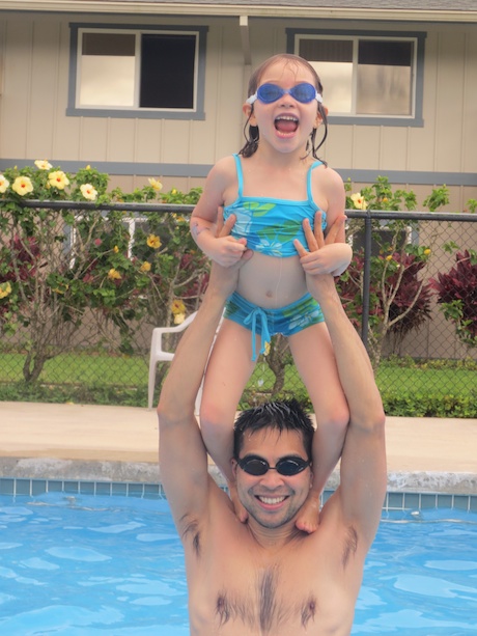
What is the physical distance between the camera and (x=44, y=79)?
1481 cm

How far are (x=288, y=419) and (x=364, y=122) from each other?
501 inches

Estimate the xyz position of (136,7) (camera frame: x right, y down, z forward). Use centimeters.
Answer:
(-150, -454, 1422)

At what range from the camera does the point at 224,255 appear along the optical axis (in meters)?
2.54

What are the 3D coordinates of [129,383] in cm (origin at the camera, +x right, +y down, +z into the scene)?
(-113, 67, 1003)

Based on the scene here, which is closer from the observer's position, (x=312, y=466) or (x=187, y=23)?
(x=312, y=466)

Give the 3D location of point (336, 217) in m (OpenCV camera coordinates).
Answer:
(0.27, -0.28, 2.71)

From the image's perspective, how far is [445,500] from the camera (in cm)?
573

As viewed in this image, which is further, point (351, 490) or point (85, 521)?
point (85, 521)

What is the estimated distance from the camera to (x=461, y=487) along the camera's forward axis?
5.68 m

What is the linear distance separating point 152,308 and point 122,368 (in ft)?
5.95

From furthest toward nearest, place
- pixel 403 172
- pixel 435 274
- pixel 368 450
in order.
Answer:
pixel 403 172 > pixel 435 274 > pixel 368 450

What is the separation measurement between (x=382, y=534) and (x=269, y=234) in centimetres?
356

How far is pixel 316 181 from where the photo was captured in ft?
8.73

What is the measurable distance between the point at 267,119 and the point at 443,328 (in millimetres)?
11515

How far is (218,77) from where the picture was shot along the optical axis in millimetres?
14781

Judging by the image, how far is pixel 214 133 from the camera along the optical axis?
580 inches

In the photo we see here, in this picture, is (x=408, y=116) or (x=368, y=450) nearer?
(x=368, y=450)

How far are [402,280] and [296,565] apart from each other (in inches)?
328

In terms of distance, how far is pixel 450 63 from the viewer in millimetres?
14664

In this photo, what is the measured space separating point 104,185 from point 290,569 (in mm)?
6695

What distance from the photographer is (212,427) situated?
97.1 inches

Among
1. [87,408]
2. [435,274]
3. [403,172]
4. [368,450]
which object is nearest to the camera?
[368,450]
